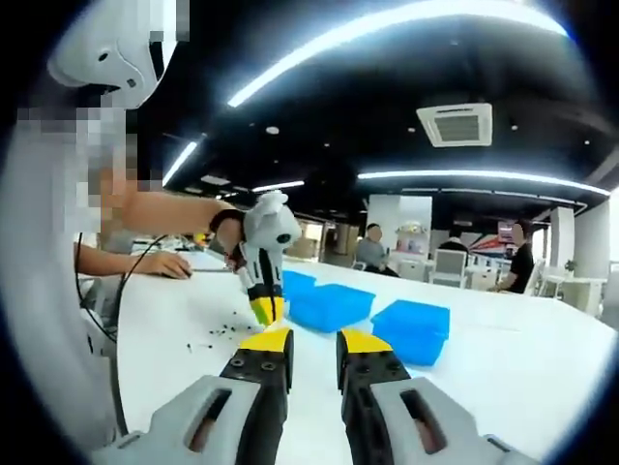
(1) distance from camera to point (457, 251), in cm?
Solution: Point (457, 251) sits about 208.3 centimetres away.
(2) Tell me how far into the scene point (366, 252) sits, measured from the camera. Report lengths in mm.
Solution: Estimated at 2846 millimetres.
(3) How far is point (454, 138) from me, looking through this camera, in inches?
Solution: Somewhere near 78.1 inches.
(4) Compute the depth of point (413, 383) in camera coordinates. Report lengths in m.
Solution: Maybe 0.052 metres.
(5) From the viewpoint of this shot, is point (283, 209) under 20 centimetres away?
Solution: no
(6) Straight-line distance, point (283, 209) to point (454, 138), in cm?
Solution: My estimate is 279.8 centimetres.
